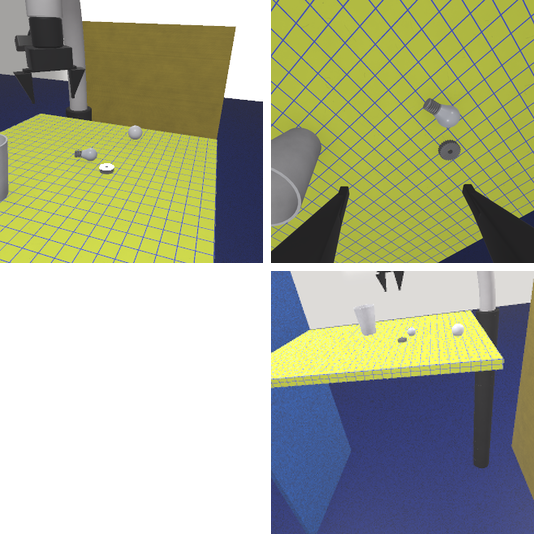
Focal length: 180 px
range offset the point at (366, 187) behind the point at (357, 126) (inches): 2
estimated depth of the point at (360, 166) (inches): 11
the gear located at (450, 153) or the bulb located at (443, 113) farther away: gear
the point at (491, 69) behind the point at (281, 158) (depth) (inches): 3
nearer of the point at (418, 142) and the point at (453, 203): point at (418, 142)
